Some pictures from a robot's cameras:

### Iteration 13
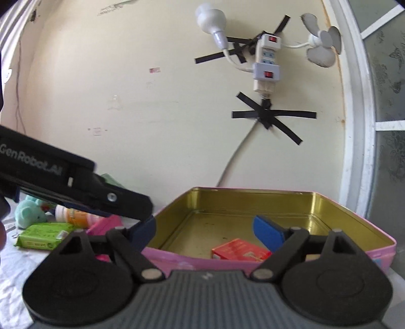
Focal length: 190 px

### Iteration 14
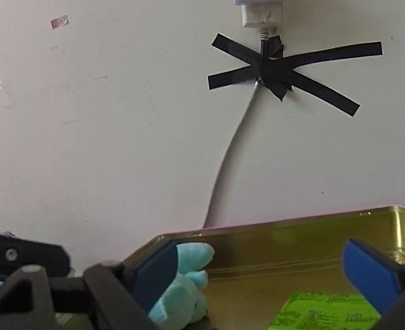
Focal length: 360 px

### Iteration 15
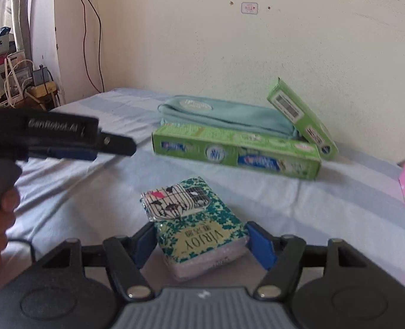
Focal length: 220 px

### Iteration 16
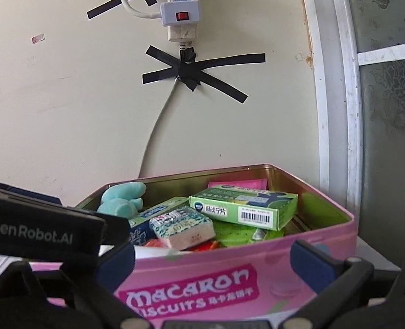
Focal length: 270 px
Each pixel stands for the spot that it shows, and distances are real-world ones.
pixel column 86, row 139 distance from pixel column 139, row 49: 202 mm.
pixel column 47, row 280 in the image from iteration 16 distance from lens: 76 mm.
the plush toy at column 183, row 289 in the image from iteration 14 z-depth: 309 mm.
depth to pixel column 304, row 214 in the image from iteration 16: 346 mm.
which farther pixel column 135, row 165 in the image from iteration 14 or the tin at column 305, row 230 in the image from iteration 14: Pixel column 135, row 165 in the image from iteration 14.
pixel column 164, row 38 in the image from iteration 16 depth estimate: 488 mm.
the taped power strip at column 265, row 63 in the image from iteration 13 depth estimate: 400 mm.
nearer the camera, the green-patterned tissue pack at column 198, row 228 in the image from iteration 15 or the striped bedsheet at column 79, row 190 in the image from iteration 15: The green-patterned tissue pack.
